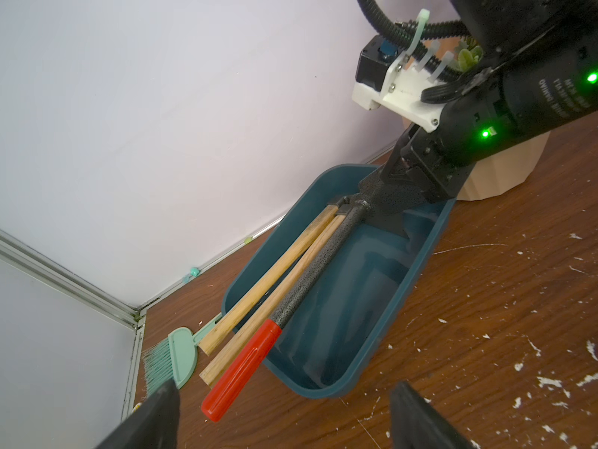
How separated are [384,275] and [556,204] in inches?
9.50

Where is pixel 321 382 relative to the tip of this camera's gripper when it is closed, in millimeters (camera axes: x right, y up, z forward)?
(36, -139, 232)

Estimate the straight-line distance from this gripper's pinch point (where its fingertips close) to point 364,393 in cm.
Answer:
26.2

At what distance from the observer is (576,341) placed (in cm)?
26.7

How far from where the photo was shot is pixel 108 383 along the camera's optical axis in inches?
18.50

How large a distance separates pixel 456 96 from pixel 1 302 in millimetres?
692

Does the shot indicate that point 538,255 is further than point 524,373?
Yes

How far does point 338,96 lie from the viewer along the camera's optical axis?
1.748ft

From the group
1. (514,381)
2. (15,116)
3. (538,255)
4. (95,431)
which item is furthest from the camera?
(95,431)

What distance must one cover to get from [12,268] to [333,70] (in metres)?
0.690

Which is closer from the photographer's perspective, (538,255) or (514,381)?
(514,381)

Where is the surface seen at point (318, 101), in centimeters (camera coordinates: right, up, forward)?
(3.7, 22.5, 52.3)

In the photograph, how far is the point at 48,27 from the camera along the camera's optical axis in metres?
0.341

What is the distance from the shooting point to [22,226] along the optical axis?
441 millimetres

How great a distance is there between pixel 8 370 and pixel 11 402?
44 mm

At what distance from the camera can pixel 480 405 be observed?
0.256 metres

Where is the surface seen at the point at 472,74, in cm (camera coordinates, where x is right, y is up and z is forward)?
(13.3, 10.8, 21.5)

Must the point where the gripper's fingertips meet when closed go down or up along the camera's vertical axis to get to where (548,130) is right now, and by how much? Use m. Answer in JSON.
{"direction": "up", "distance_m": 0.117}

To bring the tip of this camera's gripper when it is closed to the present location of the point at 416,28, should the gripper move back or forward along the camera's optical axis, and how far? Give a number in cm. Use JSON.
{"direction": "forward", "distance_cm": 12.4}

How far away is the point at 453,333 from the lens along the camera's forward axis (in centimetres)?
30.9

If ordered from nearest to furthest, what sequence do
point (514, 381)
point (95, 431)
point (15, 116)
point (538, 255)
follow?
point (514, 381)
point (538, 255)
point (15, 116)
point (95, 431)

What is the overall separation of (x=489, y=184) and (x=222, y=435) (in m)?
0.503

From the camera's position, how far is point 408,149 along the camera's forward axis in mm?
239

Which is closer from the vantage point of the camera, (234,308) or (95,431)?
(234,308)

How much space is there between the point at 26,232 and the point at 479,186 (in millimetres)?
790

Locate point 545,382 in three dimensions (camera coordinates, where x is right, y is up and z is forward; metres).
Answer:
(0.241, -0.144, 0.253)

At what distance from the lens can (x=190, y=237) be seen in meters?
0.581
